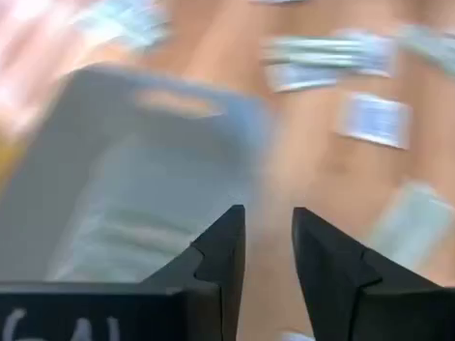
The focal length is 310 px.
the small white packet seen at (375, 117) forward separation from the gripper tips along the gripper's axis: 7.6 inches.
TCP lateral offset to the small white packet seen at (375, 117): Right by 4.3 inches.
